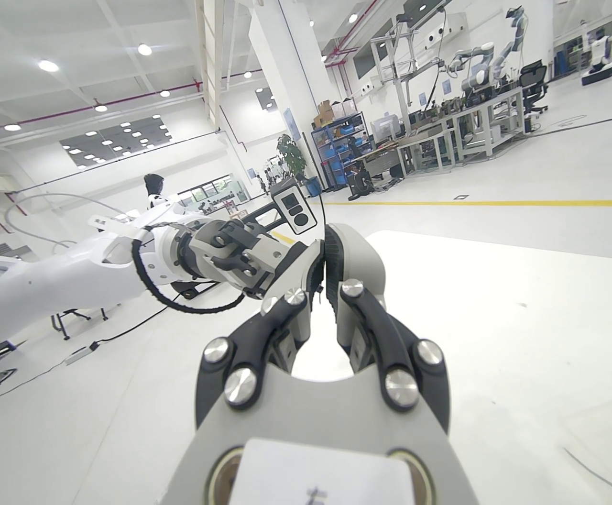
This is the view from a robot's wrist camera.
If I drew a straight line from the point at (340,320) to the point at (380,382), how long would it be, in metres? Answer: 0.03
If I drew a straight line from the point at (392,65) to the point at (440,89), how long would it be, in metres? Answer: 1.11
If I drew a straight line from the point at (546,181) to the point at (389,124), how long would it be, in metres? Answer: 2.66
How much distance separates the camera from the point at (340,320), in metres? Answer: 0.09
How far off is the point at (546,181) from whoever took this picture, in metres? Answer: 2.06
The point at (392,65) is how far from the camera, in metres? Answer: 3.74
